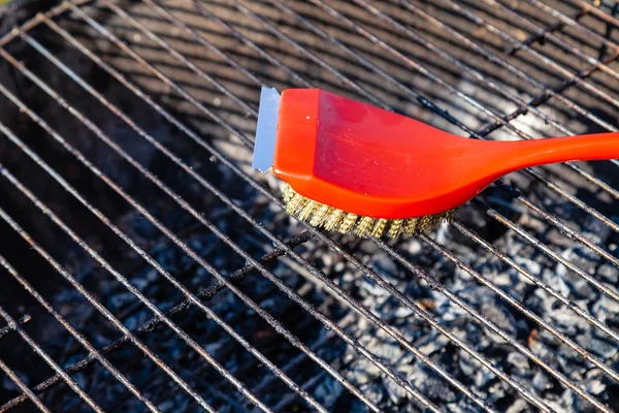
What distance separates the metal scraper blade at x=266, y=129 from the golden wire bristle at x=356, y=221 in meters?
0.083
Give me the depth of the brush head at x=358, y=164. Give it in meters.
0.589
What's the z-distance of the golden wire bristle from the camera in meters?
0.618
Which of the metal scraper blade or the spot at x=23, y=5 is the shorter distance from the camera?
metal scraper blade
